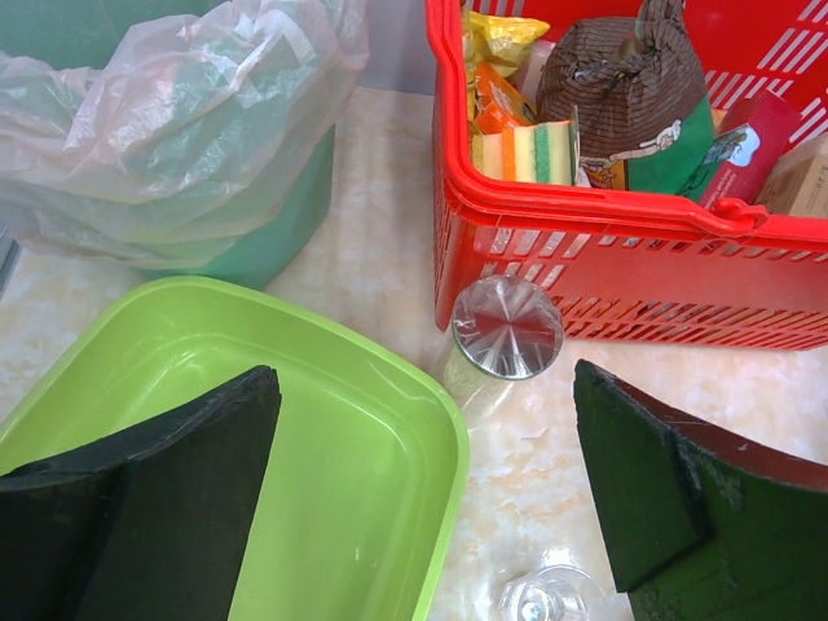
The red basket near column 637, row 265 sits 8.7 inches from the gripper's fingertips.
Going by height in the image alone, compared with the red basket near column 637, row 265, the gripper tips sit lower.
